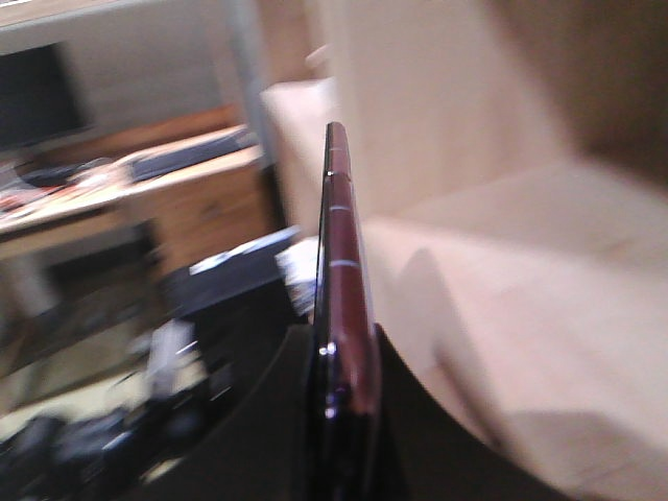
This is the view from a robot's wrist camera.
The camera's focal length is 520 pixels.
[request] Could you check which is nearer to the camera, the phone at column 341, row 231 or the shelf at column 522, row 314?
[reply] the phone
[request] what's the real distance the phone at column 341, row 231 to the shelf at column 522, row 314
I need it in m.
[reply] roughly 0.236 m
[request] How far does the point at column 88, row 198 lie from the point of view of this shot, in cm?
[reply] roughly 181.9 cm
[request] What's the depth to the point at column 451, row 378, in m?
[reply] roughly 0.288 m
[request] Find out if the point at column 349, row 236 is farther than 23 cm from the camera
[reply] no
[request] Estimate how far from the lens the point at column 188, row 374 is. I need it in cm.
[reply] roughly 49.6 cm
